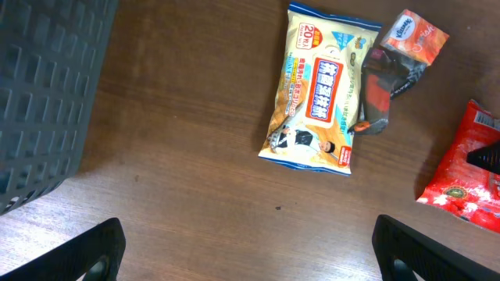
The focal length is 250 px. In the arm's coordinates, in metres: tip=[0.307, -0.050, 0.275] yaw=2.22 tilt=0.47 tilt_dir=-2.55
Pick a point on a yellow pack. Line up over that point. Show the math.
Yellow pack: pixel (308, 144)
Going straight down, the gripper lands at: (244, 165)
Gap right in the picture ≈ 0.087 m
Gap up in the picture ≈ 0.032 m
Picture right, in the arm's axes = (cos(yaw), sin(yaw)) = (cos(2.22), sin(2.22)) = (-0.605, 0.797)
Picture up, in the arm's axes = (-sin(yaw), cos(yaw)) = (-0.797, -0.605)
Move = gap right * picture right + gap up * picture up = 0.087 * (-0.605, 0.797) + 0.032 * (-0.797, -0.605) = (-0.078, 0.050) m
Goal = tip + move = (0.307, -0.050) + (-0.078, 0.050) = (0.229, 0.000) m
Distance to move = sqrt((-0.078)^2 + 0.050^2) = 0.093 m
Lined up before moving (within 0.02 m)? 0.093 >= 0.02, so no
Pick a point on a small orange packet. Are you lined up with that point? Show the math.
Small orange packet: pixel (416, 39)
Going straight down, the gripper lands at: (244, 165)
Gap right in the picture ≈ 0.242 m
Gap up in the picture ≈ 0.184 m
Picture right, in the arm's axes = (cos(yaw), sin(yaw)) = (cos(2.22), sin(2.22)) = (-0.605, 0.797)
Picture up, in the arm's axes = (-sin(yaw), cos(yaw)) = (-0.797, -0.605)
Move = gap right * picture right + gap up * picture up = 0.242 * (-0.605, 0.797) + 0.184 * (-0.797, -0.605) = (-0.293, 0.082) m
Goal = tip + move = (0.307, -0.050) + (-0.293, 0.082) = (0.014, 0.032) m
Distance to move = sqrt((-0.293)^2 + 0.082^2) = 0.304 m
Lined up (within 0.02 m)? 0.304 >= 0.02, so no
